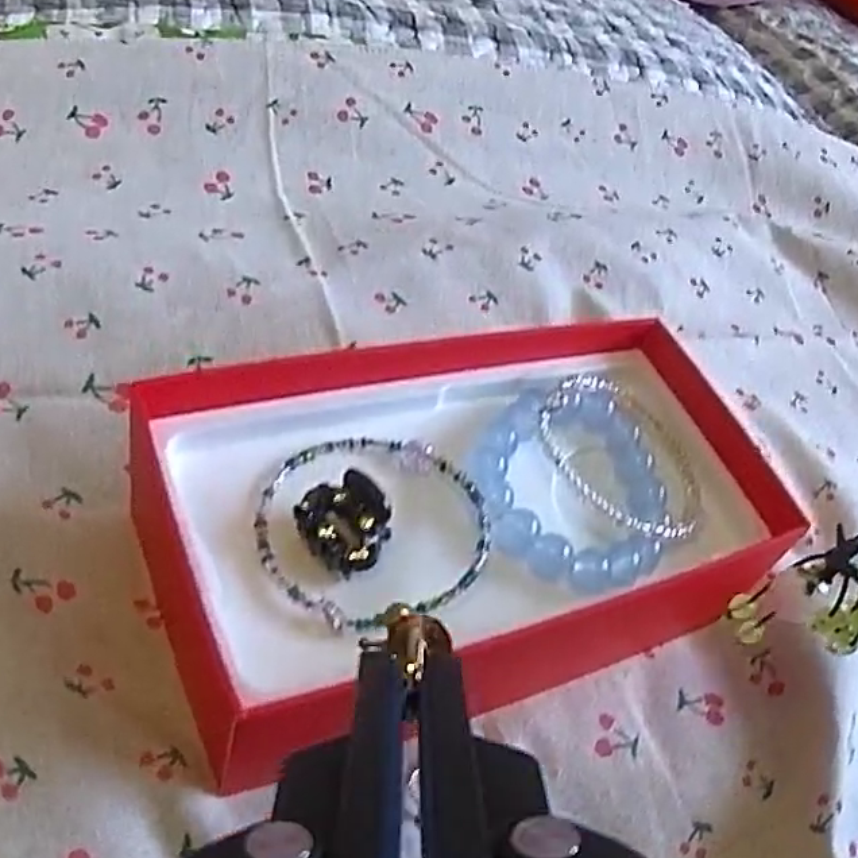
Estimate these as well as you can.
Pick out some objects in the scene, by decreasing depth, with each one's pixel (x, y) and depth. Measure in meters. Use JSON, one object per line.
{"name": "thin multicolored bead bracelet", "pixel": [659, 507], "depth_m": 0.237}
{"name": "red box", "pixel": [246, 744], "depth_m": 0.168}

